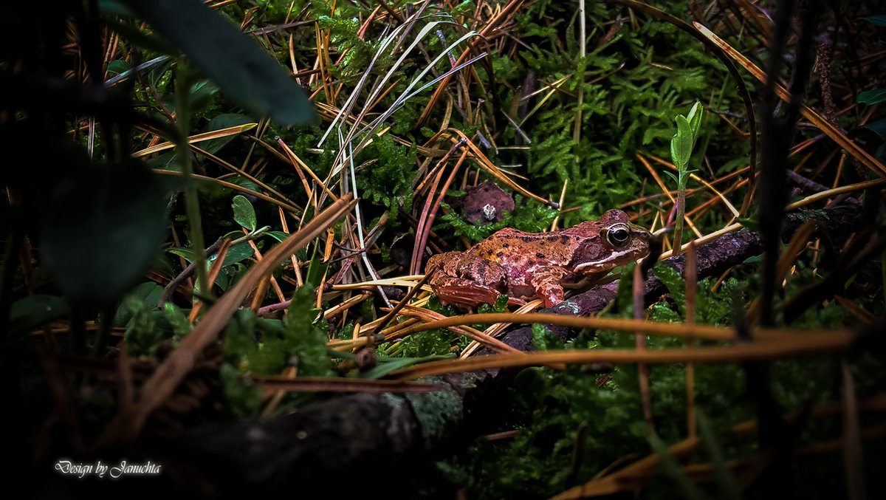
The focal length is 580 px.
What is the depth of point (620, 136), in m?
0.20
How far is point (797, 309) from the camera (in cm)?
9.0
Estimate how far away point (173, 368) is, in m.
0.08
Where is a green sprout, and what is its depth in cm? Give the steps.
Location: (683, 162)
Opposite edges: (674, 255), (695, 102)
Size in pixels = √((695 − 674)² + (255 − 102)²) = 154 px
True size ≈ 3.9 cm
Depth = focal length × true size ÷ size in pixels = 580 × 3.9 ÷ 154 = 14.7 cm
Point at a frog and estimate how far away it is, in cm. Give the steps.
Location: (537, 261)
Opposite edges: (429, 283), (650, 235)
Size in pixels = √((650 − 429)² + (283 − 235)²) = 226 px
True size ≈ 6.8 cm
Depth = focal length × true size ÷ size in pixels = 580 × 6.8 ÷ 226 = 17.5 cm
